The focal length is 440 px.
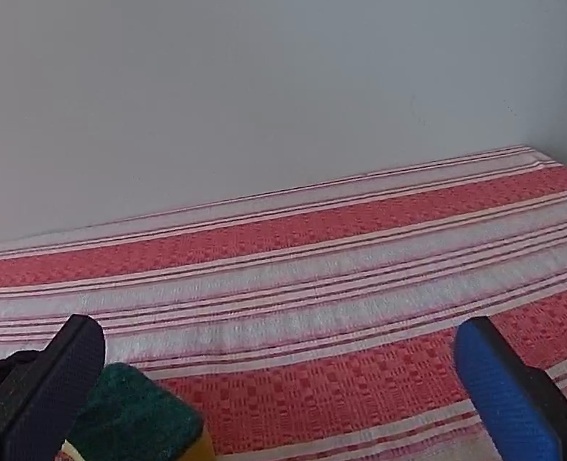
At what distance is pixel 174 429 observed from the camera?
14.8cm

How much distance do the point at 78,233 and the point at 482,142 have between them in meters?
0.418

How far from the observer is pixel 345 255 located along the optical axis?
298 millimetres

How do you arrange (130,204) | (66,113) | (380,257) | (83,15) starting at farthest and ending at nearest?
(130,204) → (66,113) → (83,15) → (380,257)

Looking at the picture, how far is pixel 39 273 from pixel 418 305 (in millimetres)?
292

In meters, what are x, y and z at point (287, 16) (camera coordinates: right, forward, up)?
(0.004, 0.352, 0.183)

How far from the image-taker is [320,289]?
10.60 inches

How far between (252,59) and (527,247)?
0.268 meters

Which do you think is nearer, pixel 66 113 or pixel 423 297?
pixel 423 297

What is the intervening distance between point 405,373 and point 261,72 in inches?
11.02

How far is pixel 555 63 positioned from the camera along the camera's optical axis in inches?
15.80

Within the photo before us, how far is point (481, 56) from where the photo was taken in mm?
389

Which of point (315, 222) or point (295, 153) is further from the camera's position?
point (295, 153)

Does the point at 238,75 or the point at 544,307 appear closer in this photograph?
the point at 544,307

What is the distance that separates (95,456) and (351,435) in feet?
0.338

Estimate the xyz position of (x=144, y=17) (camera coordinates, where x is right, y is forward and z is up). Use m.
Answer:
(-0.119, 0.335, 0.179)

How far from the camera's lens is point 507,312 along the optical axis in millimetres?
221

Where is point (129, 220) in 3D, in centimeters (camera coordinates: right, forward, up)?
(-14.3, 39.7, 0.8)

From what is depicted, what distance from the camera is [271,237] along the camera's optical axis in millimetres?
336

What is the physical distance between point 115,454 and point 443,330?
167 mm

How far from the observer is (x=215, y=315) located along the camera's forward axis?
0.262m

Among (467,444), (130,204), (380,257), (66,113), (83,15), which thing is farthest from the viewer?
(130,204)

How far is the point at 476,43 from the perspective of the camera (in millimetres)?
382
